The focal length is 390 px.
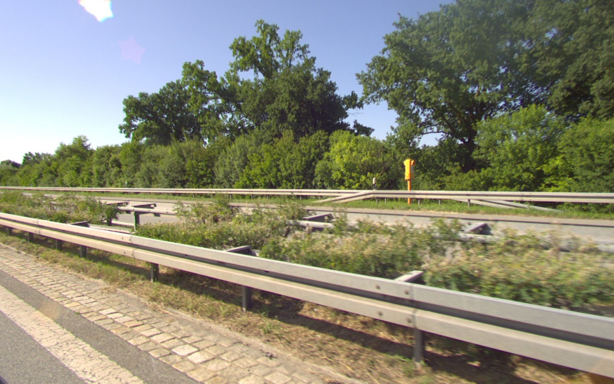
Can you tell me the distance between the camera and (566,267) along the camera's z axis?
99.8 inches

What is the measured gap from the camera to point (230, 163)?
95.5 feet

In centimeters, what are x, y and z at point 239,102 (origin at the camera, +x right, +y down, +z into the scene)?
(-775, -994, 4445)

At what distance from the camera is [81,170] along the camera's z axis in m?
47.8

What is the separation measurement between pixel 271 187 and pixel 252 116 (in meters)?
27.2

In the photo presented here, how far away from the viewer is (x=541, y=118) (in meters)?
16.7

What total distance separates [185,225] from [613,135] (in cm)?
1498

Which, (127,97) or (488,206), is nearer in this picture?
(488,206)

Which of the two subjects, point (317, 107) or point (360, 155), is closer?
point (360, 155)

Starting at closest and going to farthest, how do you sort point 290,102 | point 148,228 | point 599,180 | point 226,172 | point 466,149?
point 148,228
point 599,180
point 226,172
point 466,149
point 290,102

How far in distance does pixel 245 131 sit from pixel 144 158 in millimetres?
12526

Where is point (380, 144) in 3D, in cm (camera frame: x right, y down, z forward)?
(418, -263, 2257)

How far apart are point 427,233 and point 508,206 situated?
13373mm

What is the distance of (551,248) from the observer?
3115mm

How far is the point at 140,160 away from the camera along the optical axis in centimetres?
4007

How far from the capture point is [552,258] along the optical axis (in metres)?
2.75

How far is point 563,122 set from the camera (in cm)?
1647

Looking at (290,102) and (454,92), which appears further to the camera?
(290,102)

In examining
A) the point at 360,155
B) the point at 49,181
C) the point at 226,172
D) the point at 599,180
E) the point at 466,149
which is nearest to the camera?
the point at 599,180

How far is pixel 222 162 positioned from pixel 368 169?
41.6 feet

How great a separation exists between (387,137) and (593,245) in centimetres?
2422

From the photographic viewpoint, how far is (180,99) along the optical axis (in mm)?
69786

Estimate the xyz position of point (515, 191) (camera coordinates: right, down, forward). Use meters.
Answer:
(8.50, -0.02, 16.28)
